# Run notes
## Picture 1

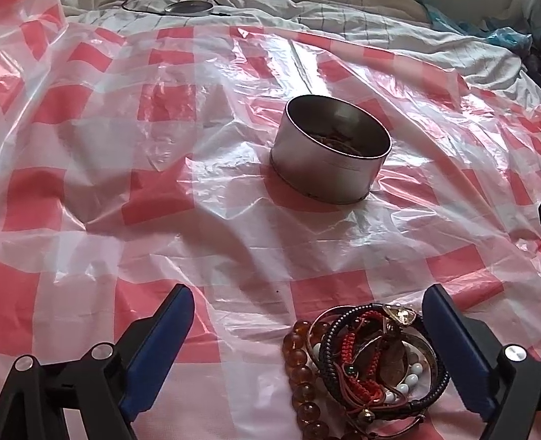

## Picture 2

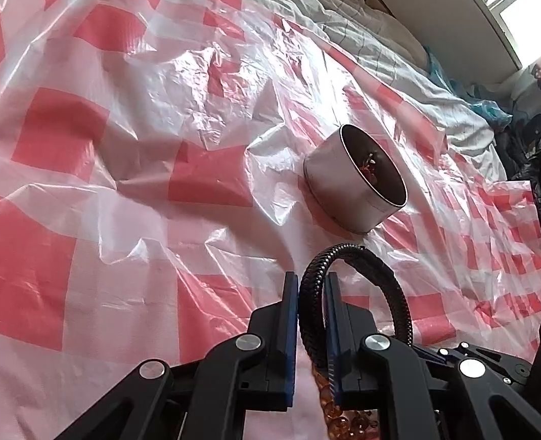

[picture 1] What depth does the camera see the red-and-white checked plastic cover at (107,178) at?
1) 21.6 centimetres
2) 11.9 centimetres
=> 1) 21.6 centimetres
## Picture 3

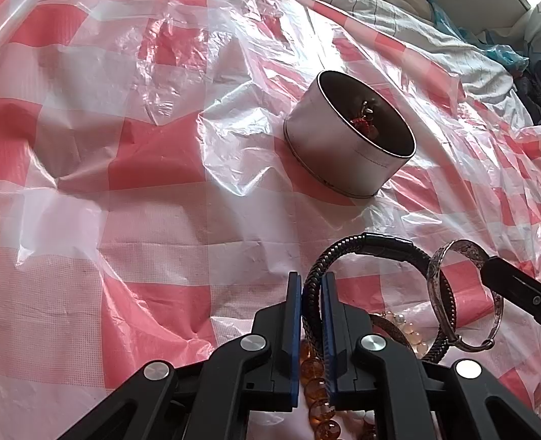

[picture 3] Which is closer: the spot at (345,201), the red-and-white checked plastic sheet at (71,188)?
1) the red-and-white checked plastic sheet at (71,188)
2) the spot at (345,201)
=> 1) the red-and-white checked plastic sheet at (71,188)
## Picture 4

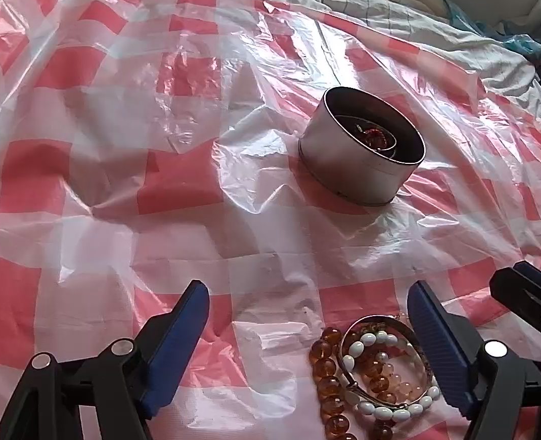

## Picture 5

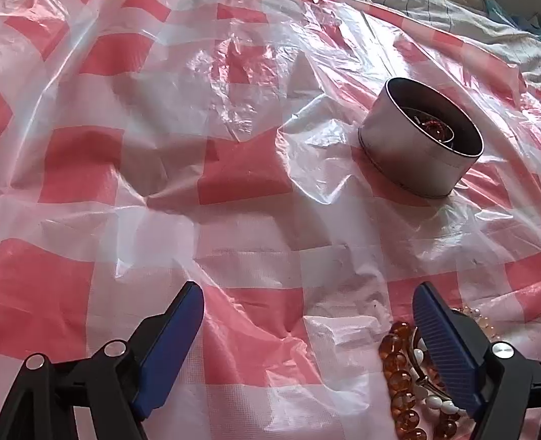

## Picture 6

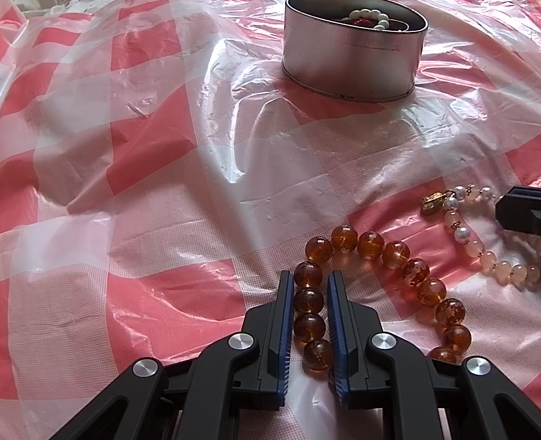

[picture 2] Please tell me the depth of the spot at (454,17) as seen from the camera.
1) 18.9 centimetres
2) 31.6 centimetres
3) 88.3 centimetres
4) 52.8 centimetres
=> 3) 88.3 centimetres
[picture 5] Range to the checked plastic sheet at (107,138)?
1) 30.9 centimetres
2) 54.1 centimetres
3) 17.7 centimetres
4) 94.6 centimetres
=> 3) 17.7 centimetres
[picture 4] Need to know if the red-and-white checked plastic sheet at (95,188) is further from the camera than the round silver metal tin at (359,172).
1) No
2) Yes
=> 1) No
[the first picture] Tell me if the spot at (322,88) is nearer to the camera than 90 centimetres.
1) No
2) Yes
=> 2) Yes
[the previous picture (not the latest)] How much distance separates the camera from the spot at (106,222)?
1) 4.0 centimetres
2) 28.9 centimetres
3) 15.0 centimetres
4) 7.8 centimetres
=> 3) 15.0 centimetres
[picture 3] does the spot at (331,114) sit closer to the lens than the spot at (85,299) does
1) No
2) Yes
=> 1) No
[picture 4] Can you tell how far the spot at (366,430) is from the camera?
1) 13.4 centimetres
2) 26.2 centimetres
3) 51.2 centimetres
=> 1) 13.4 centimetres
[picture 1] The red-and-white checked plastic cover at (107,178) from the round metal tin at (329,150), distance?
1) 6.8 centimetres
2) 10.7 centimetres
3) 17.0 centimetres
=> 3) 17.0 centimetres
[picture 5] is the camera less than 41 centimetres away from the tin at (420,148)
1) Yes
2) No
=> 1) Yes
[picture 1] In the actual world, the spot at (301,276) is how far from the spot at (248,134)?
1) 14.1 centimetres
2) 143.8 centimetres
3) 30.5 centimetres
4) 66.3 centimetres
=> 1) 14.1 centimetres
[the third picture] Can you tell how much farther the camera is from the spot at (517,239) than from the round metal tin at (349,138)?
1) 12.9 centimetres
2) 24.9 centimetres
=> 1) 12.9 centimetres
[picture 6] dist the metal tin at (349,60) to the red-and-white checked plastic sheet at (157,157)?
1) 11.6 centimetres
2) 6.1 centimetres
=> 1) 11.6 centimetres
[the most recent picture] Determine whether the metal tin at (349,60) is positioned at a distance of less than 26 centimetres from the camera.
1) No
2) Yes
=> 2) Yes
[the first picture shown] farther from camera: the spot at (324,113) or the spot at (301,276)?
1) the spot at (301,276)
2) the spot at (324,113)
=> 2) the spot at (324,113)
